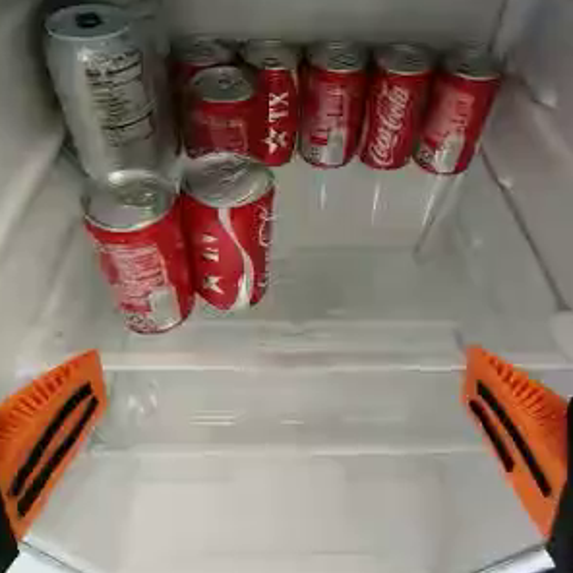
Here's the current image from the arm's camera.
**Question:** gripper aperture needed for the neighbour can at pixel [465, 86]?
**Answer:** Approximately 49 millimeters.

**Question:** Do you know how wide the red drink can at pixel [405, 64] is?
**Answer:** 48 millimeters wide.

